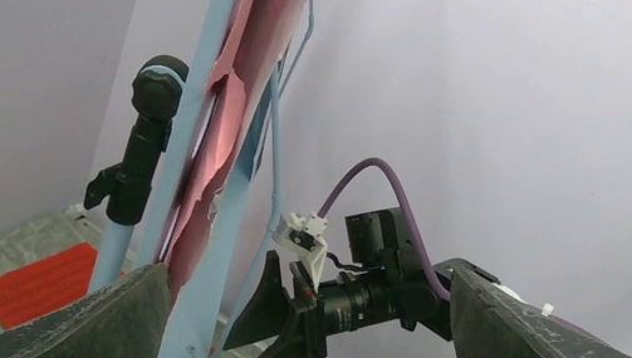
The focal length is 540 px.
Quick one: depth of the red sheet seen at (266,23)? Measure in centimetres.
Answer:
13.6 cm
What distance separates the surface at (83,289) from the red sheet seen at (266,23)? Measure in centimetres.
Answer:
80.7 cm
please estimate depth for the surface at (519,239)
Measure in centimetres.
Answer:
74.7 cm
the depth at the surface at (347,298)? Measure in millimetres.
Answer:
544 mm
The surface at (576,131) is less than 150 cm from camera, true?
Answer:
yep
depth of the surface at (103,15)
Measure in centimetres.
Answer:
82.5 cm
